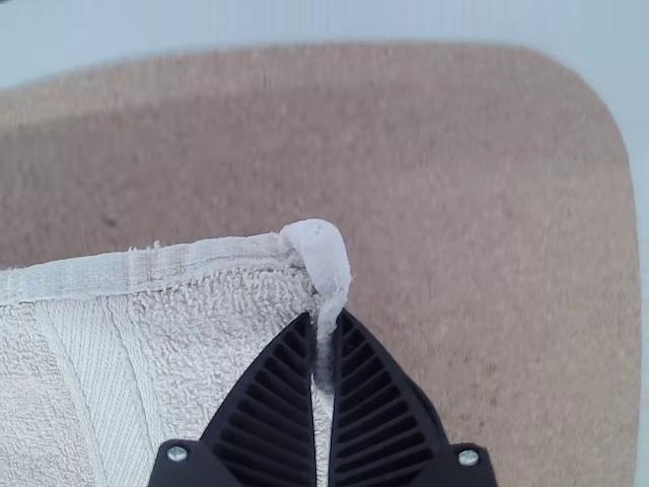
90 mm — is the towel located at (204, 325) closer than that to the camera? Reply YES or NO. NO.
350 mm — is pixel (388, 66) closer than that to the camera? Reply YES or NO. YES.
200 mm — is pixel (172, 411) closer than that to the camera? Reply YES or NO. YES.
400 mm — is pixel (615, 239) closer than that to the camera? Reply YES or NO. YES.
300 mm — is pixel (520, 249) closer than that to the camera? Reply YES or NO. YES.
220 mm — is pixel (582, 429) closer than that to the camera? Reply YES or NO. YES.
